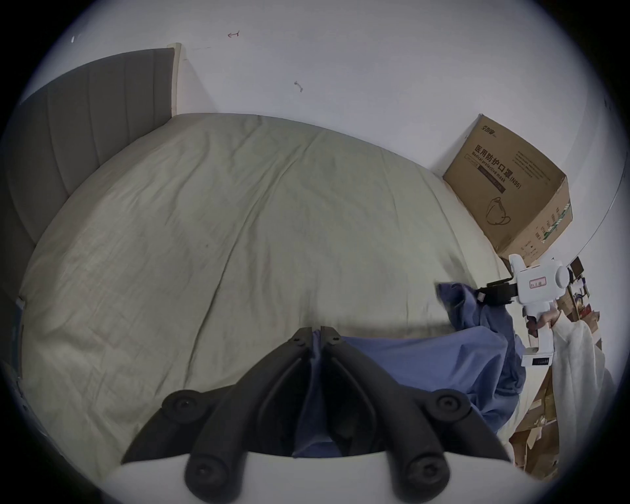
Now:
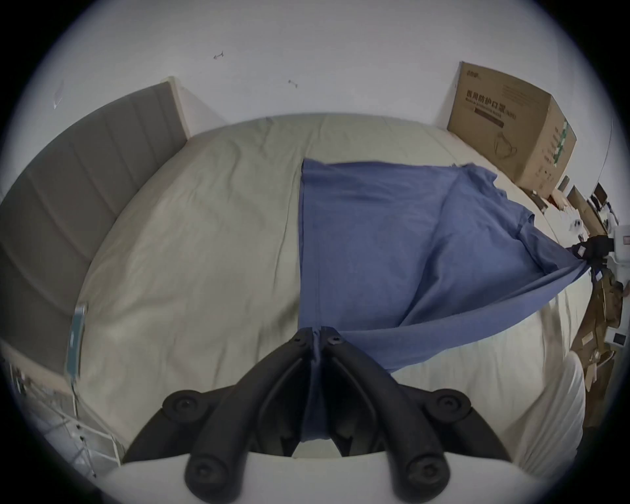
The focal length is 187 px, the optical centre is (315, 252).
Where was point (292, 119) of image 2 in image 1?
[284, 126]
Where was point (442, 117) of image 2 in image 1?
[441, 164]
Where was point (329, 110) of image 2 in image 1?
[327, 125]
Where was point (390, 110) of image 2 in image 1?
[391, 143]
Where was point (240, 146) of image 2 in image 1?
[211, 145]
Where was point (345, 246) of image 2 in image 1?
hidden
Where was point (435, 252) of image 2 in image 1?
hidden
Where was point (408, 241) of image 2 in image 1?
hidden
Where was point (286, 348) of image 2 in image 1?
on the gripper
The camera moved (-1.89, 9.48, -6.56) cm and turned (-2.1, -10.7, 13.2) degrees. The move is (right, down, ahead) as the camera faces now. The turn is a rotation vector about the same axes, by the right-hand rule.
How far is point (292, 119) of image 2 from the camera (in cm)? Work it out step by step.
In image 1: (284, 126)
Lens distortion: too large to triangulate
Depth ≈ 64.8 cm
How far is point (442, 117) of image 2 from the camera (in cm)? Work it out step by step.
In image 1: (441, 164)
Lens distortion: too large to triangulate
Depth ≈ 76.4 cm
